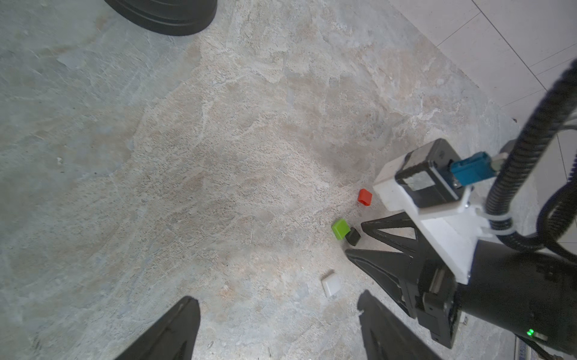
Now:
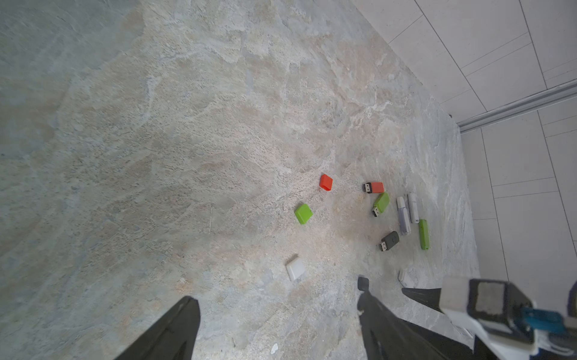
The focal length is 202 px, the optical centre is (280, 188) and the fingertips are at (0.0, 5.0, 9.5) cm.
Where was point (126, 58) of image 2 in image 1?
[186, 87]
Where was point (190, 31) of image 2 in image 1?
[238, 57]
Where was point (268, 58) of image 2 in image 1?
[308, 74]
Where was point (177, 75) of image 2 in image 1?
[226, 98]
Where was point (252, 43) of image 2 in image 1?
[294, 62]
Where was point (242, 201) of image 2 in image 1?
[280, 215]
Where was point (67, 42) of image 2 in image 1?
[142, 78]
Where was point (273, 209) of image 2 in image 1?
[310, 223]
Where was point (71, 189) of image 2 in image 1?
[141, 202]
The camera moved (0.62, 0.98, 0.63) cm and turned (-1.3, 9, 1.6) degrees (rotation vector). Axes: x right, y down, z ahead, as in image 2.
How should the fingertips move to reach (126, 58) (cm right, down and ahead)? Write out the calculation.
In image 1: (186, 87)
Lens distortion: small
Without the rotation = (186, 87) rotated by (1.3, -9, -1.6) degrees = (139, 75)
Disparity in y = 75 - 58 = 17 px
Pixels from centre = 75 - 188 = -113 px
Depth = (focal length × move down - pixels from centre × move ahead) / disparity = (202 × 0.98 - (-113) × 0.63) / 17 = (197.96 - (-71.19)) / 17 = 269.15 / 17 = 15.8 cm
Right of the camera ≈ -12.1 cm
Down from the camera ≈ -9.6 cm
From the fingertips = (right, down, depth) - fingertips = (-12.1, -9.6, 15.8) - (0.0, 5.0, 9.5) = (-12.1, -14.6, 6.3) cm
Between the fingers? no
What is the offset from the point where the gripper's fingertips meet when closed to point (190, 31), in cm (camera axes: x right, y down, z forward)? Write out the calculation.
In image 1: (238, 57)
Lens distortion: small
Without the rotation = (238, 57) rotated by (1.3, -9, -1.6) degrees = (198, 46)
Disparity in y = 46 - 31 = 15 px
Pixels from centre = 46 - 188 = -142 px
Depth = (focal length × move down - pixels from centre × move ahead) / disparity = (202 × 0.98 - (-142) × 0.63) / 15 = (197.96 - (-89.46)) / 15 = 287.42 / 15 = 19.2 cm
Right of the camera ≈ -8.6 cm
Down from the camera ≈ -14.1 cm
From the fingertips = (right, down, depth) - fingertips = (-8.6, -14.1, 19.2) - (0.0, 5.0, 9.5) = (-8.6, -19.1, 9.7) cm
Between the fingers? no
